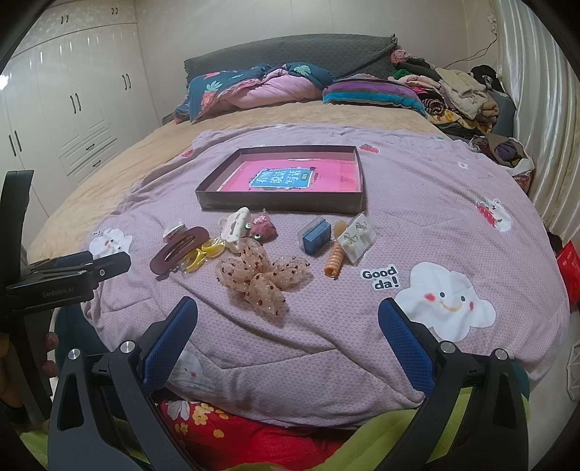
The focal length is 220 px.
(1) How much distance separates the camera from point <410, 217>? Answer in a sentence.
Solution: The range from the camera to point <410, 217> is 320 mm.
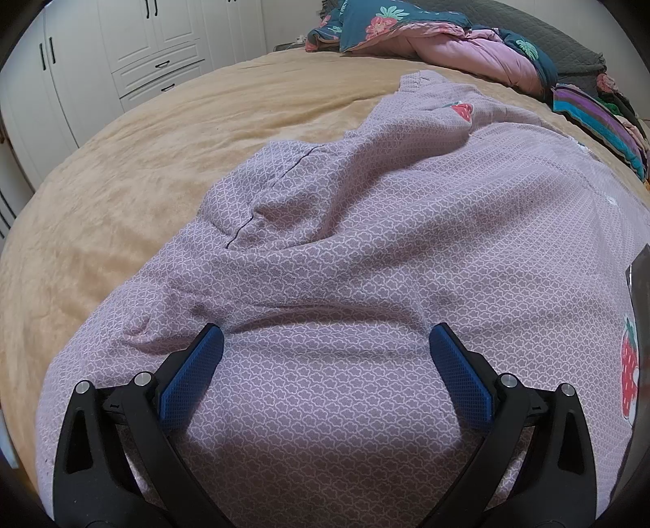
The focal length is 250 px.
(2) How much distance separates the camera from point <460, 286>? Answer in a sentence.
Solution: The range from the camera to point <460, 286> is 100 mm.
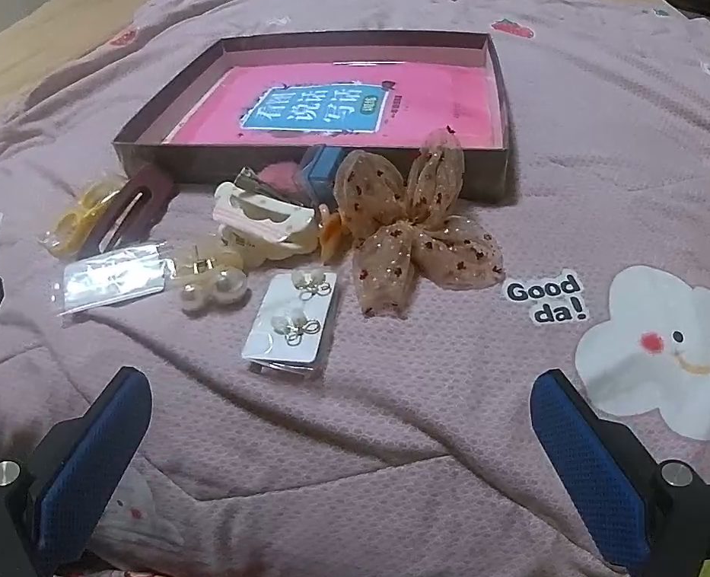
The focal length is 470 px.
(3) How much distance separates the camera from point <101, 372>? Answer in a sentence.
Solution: The range from the camera to point <101, 372> is 241 mm.
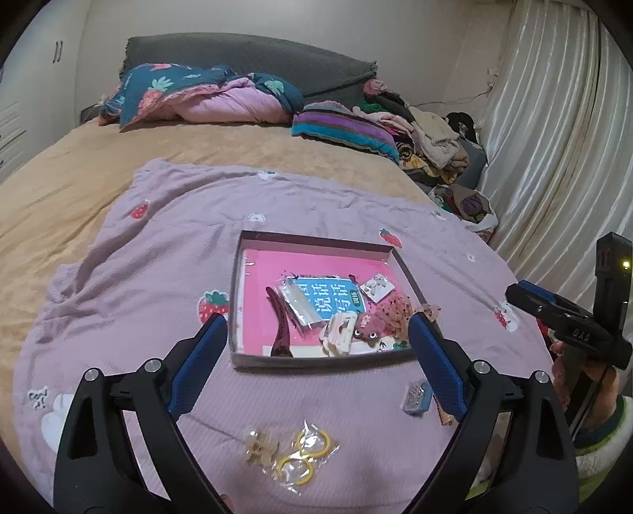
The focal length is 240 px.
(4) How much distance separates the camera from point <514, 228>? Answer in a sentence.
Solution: The range from the camera to point <514, 228> is 1243 mm.
